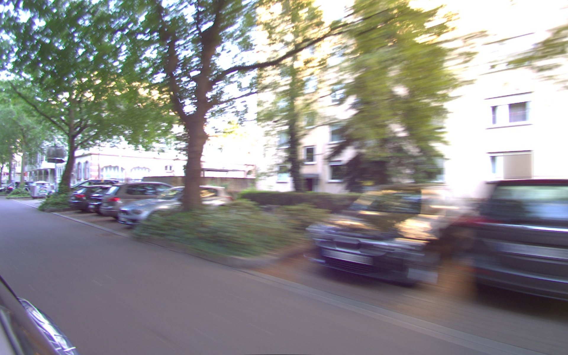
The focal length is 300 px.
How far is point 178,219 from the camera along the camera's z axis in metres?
8.15

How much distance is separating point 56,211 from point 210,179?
29.5 metres

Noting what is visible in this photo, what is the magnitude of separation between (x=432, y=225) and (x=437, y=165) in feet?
22.4

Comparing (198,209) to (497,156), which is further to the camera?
(497,156)

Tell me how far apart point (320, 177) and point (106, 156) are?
998 inches

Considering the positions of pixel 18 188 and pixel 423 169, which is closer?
pixel 423 169

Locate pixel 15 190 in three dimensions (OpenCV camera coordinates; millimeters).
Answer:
(-25013, 1251, 27965)

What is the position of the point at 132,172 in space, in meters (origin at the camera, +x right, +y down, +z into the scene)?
(-17.86, -0.51, 35.83)

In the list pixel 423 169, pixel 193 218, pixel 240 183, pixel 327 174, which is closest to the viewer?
pixel 193 218

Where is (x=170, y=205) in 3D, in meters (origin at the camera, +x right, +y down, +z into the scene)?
(-3.77, 0.97, 10.19)

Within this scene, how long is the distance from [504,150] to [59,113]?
25.8 metres

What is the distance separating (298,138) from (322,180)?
7.69 meters

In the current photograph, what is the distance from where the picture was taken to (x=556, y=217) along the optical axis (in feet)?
10.0

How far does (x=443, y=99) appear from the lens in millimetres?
6842

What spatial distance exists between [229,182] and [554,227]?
20.1 m

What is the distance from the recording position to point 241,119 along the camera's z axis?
13.9 metres

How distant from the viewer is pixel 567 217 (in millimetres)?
3040

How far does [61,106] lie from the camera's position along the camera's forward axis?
19.4 metres

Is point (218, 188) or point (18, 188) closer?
point (218, 188)

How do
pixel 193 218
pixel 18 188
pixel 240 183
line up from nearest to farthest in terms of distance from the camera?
pixel 193 218 < pixel 240 183 < pixel 18 188

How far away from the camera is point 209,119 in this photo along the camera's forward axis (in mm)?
8627

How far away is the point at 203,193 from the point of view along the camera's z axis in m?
8.29

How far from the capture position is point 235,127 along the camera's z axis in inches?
568
